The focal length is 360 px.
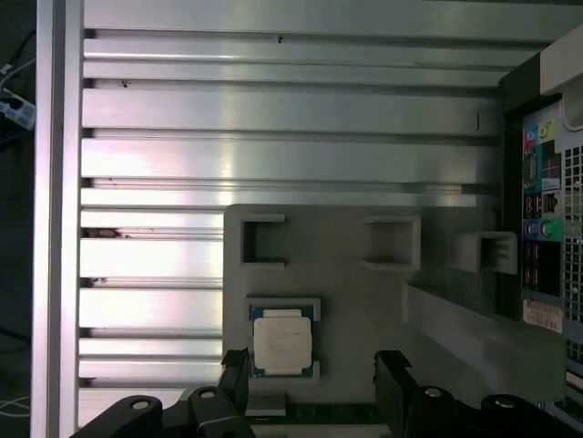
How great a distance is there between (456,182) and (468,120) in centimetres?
5.1

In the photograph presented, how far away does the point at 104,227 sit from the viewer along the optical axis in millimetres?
286

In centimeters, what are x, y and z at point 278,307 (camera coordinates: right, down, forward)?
(-1.0, 6.3, 27.0)

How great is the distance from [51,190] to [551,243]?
373 mm

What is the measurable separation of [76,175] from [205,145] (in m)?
0.105

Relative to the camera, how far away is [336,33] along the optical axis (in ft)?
0.952

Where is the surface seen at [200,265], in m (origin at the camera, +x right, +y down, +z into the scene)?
(-0.072, 0.033, 0.286)

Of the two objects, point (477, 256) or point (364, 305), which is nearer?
point (477, 256)

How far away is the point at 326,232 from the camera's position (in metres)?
0.283

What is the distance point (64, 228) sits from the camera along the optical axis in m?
0.283

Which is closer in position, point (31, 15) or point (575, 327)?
point (575, 327)

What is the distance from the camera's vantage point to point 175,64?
287 millimetres

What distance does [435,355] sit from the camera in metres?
0.285

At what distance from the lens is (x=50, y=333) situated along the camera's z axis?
282 millimetres

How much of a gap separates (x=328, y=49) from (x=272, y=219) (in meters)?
0.151

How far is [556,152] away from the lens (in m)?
0.242

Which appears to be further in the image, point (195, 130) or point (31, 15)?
point (31, 15)

